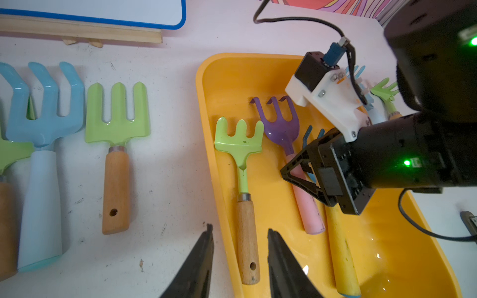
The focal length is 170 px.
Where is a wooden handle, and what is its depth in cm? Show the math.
Pixel: (115, 200)
Edge pixels: (115, 233), (118, 151)
Span in pixels = sqrt((118 - 115)^2 + (233 - 151)^2) = 82 px
Actual span: about 8.1 cm
Distance from the camera = focal length * actual span / span in pixels = 170 * 8.1 / 82 = 16.8 cm
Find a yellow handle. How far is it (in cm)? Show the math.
Pixel: (343, 266)
Edge pixels: (331, 253), (349, 250)
Span in pixels = sqrt((349 - 331)^2 + (253 - 250)^2) = 18 px
Actual span: about 2.3 cm
Distance from the camera = focal length * actual span / span in pixels = 170 * 2.3 / 18 = 21.7 cm
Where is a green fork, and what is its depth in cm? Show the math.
Pixel: (116, 131)
Edge pixels: (116, 83), (119, 231)
Span in pixels = sqrt((119 - 116)^2 + (231 - 83)^2) = 148 px
Actual span: about 18.5 cm
Distance from the camera = focal length * actual span / span in pixels = 170 * 18.5 / 148 = 21.2 cm
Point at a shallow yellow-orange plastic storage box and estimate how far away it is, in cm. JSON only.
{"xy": [401, 264], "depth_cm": 22.6}
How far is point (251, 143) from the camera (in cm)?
24.9
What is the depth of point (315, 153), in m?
0.171
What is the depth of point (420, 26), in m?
0.087
